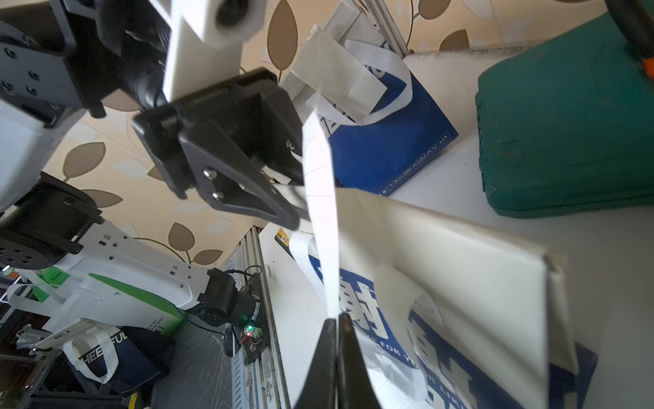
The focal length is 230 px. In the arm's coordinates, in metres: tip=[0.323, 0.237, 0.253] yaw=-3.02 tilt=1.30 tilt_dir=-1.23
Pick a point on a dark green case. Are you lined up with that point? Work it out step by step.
Dark green case: pixel (566, 100)
Going straight down, the gripper lands at: (480, 393)
Offset right in the picture ≈ 0.204 m
Offset up in the picture ≈ 0.233 m
Picture right, in the arm's axes = (cos(yaw), sin(yaw)) = (cos(-3.02), sin(-3.02)) = (-0.993, -0.121)
Picture up, in the arm's axes = (-sin(yaw), cos(yaw)) = (0.121, -0.993)
Move = offset right · picture right + offset up · picture up = 0.204 · (-0.993, -0.121) + 0.233 · (0.121, -0.993) = (-0.174, -0.256) m
Goal = tip + move = (0.323, 0.237) + (-0.174, -0.256) = (0.149, -0.019) m
Length of the move = √((-0.174)² + (-0.256)²) = 0.310 m
Lined up (within 0.02 m)? 0.310 ≥ 0.02, so no
